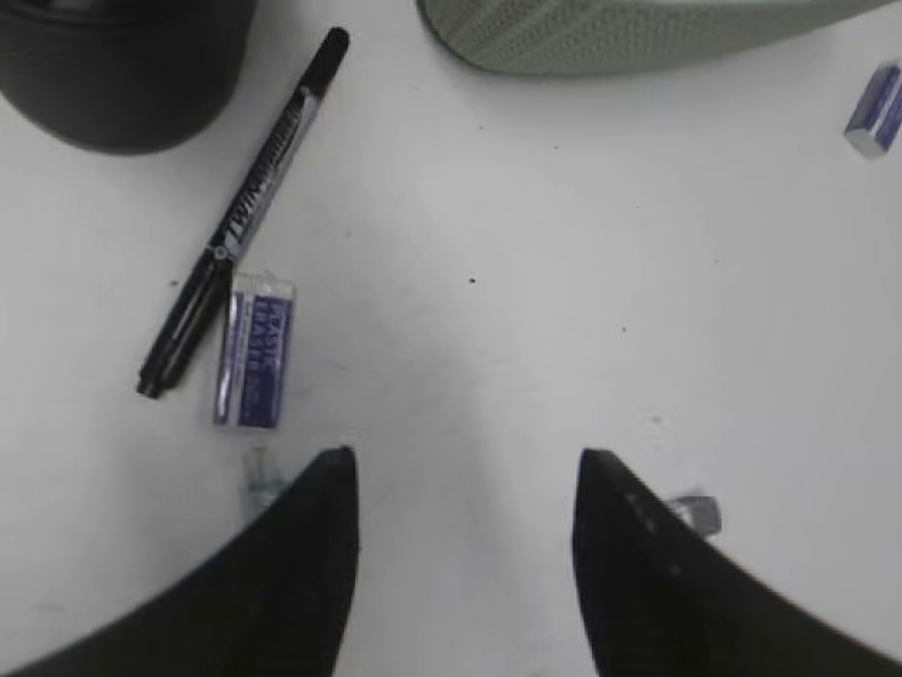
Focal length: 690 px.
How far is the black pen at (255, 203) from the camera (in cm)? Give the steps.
True span ≈ 13.9 cm
Edges: (147, 395), (349, 39)
Span in pixels = √((349 - 147)² + (395 - 39)²) = 409 px
Depth = focal length × true span / span in pixels = 690 × 13.9 / 409 = 23.4 cm
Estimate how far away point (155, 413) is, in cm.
22.4
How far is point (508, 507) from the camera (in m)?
0.266
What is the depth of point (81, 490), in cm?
21.5
